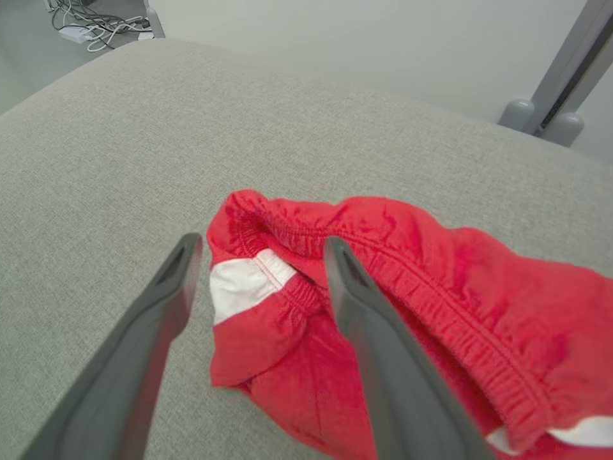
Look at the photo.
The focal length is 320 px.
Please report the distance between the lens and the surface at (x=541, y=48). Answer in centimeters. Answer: Roughly 47 centimeters.
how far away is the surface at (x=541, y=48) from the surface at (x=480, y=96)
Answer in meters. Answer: Roughly 0.10 meters.
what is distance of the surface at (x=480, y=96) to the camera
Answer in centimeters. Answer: Roughly 55 centimeters.
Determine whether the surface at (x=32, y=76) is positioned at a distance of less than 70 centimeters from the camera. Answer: No.
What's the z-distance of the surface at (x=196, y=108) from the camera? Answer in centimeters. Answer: Roughly 33 centimeters.
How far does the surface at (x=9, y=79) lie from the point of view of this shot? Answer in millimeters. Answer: Roughly 1262 millimeters.
